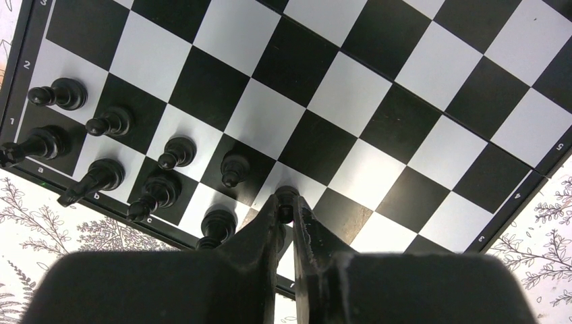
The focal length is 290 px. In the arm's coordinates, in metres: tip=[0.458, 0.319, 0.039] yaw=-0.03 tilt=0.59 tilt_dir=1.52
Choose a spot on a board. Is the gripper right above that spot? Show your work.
Board: at (388, 102)
Going straight down, the gripper lands at: (287, 201)
Error right in the picture ≈ 0.052 m
Error up in the picture ≈ 0.048 m
Picture right, in the arm's axes = (cos(yaw), sin(yaw)) = (cos(-0.03), sin(-0.03)) = (1.000, -0.030)
Picture up, in the arm's axes = (-sin(yaw), cos(yaw)) = (0.030, 1.000)
Move = error right · picture right + error up · picture up = 0.052 · (1.000, -0.030) + 0.048 · (0.030, 1.000) = (0.053, 0.046) m
Goal = tip + move = (0.458, 0.319) + (0.053, 0.046) = (0.511, 0.365) m
Distance to move = √(0.053² + 0.046²) = 0.070 m
Lined up (within 0.02 m)? 0.070 ≥ 0.02, so no
